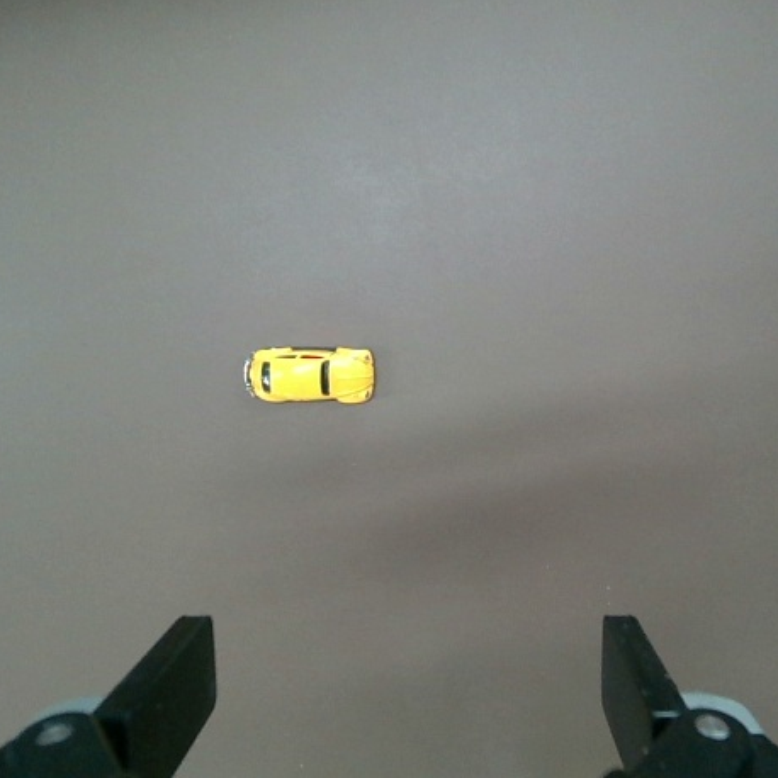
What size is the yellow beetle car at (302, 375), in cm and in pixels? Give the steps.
True span ~ 11.0 cm
Endpoints: (245, 375), (374, 375)
Span in pixels = 374 - 245 = 129 px
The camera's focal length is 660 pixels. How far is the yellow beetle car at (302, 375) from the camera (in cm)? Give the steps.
Depth = focal length * true span / span in pixels = 660 * 11.0 / 129 = 56.3 cm
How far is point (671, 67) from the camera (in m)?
0.55
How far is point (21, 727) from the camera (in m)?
0.62
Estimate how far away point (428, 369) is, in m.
0.58
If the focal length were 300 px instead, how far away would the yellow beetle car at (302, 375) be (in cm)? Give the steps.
Depth = focal length * true span / span in pixels = 300 * 11.0 / 129 = 25.6 cm
